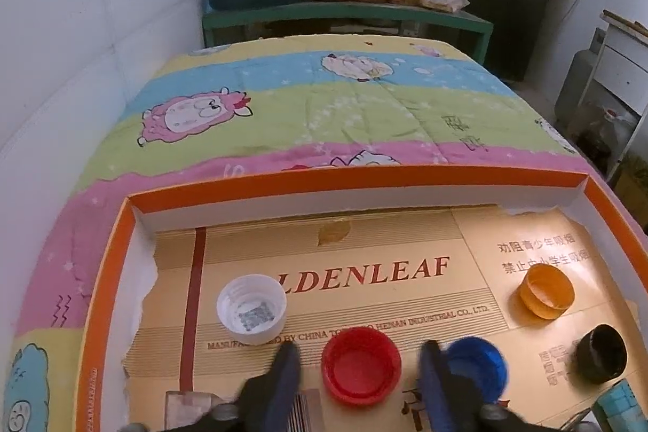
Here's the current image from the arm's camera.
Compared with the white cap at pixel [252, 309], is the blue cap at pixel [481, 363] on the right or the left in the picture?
Right.

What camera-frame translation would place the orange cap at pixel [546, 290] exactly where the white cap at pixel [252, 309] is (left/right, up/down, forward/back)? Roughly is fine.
Left by 14 cm, down by 1 cm, back by 2 cm.

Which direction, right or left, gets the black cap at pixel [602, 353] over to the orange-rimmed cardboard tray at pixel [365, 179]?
Left.

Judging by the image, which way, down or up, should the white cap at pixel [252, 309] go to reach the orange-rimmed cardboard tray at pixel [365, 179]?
Up.

